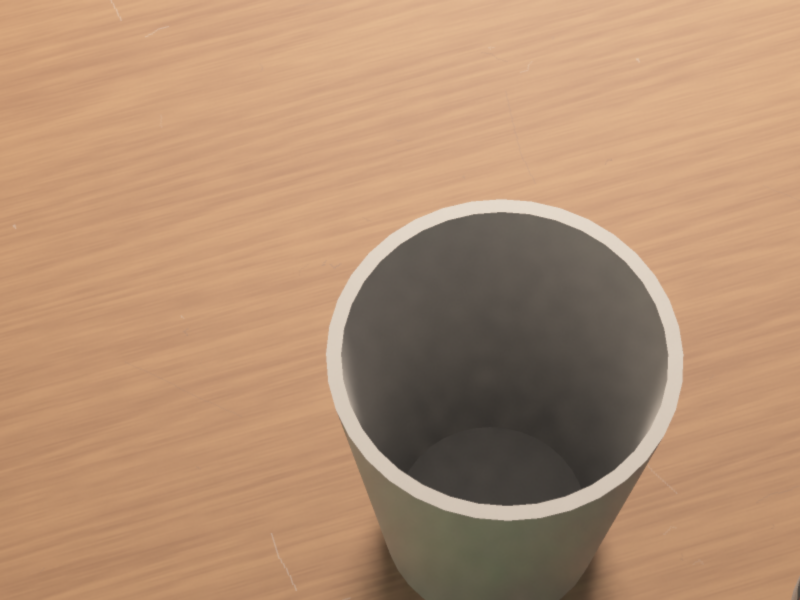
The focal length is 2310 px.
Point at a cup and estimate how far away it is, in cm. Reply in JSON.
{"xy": [501, 393], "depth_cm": 53.6}
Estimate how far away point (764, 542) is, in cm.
53.9
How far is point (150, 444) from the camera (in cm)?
55.1
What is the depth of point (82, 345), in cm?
56.4
